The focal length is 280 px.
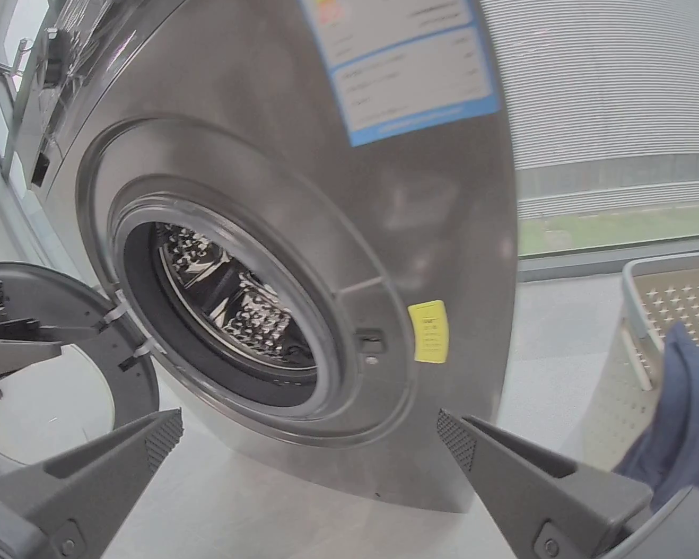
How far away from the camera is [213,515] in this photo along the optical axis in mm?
465

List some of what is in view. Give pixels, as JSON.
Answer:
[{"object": "open door", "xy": [49, 367]}]

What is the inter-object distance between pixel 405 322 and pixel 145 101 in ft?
0.753

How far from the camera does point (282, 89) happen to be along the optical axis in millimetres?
114

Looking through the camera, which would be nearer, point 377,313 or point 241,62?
point 241,62

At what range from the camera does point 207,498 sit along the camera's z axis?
503 millimetres

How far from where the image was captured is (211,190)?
0.172m

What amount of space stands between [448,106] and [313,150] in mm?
67

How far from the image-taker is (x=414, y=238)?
0.143 metres

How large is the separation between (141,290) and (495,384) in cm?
42.2

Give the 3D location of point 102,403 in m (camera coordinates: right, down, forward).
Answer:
(-0.387, 0.207, 0.310)

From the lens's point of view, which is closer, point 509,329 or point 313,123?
point 313,123

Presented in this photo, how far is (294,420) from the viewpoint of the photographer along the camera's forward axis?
0.343 metres

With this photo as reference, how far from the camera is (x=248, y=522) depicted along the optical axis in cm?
44.9

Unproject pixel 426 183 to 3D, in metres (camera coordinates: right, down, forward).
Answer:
(0.037, -0.044, 0.125)

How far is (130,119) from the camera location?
0.469 feet

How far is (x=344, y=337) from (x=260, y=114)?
16.4cm

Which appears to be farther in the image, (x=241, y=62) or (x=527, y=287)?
(x=527, y=287)
